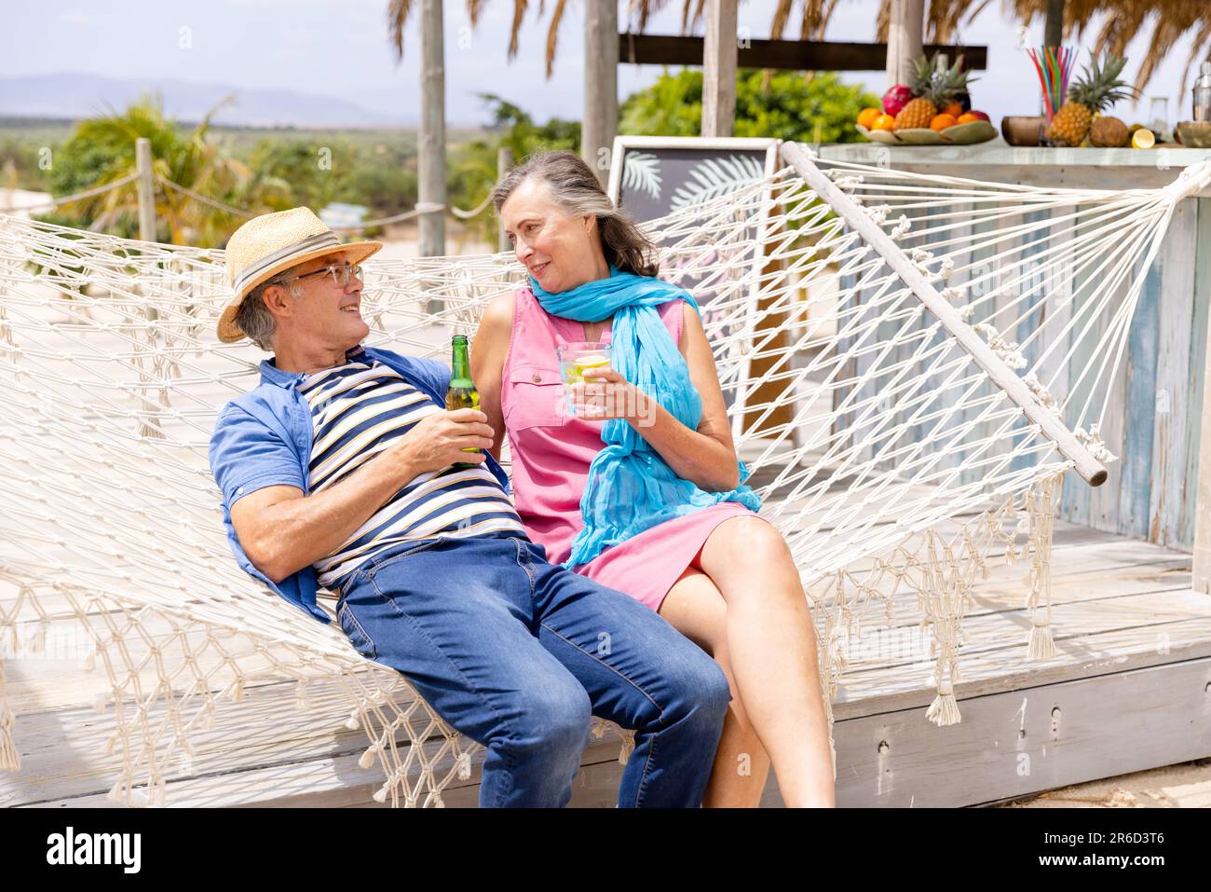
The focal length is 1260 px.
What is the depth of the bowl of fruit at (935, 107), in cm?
358.4
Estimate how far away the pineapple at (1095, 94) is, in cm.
318.4
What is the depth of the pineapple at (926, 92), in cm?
358.4
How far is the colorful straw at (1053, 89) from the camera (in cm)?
324.8
